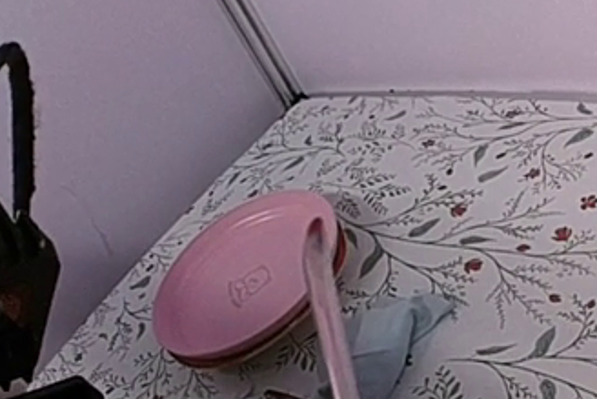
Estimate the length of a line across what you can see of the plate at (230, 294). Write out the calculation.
Actual span ≈ 19.5 cm
Opposite edges: (164, 347), (332, 208)
Span in pixels = √((332 - 164)² + (347 - 208)²) = 218 px
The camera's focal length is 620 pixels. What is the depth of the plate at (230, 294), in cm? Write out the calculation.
Depth = focal length × actual span / span in pixels = 620 × 19.5 / 218 = 55.5 cm
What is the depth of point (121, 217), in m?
0.782
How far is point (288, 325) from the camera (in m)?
0.486
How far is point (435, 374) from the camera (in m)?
0.426
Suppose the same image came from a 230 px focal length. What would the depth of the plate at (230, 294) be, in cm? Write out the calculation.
Depth = focal length × actual span / span in pixels = 230 × 19.5 / 218 = 20.6 cm
